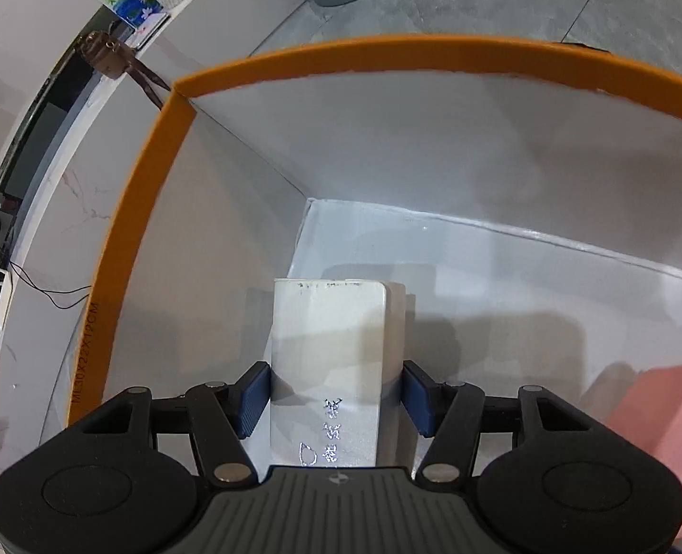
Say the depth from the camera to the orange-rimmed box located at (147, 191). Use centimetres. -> About 12.0 centimetres from the camera.
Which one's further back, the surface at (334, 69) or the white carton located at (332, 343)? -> I'd go with the white carton located at (332, 343).
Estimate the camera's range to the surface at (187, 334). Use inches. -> It's about 5.7 inches away.
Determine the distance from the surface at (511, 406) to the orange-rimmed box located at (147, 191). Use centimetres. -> That's roughly 14.5 centimetres.
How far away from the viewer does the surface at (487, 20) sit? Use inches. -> I'd estimate 25.4 inches.
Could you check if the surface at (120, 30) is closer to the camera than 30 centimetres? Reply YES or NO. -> NO
